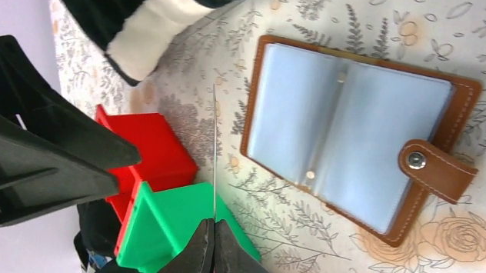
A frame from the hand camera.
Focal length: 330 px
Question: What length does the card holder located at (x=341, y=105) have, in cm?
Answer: approximately 17.1 cm

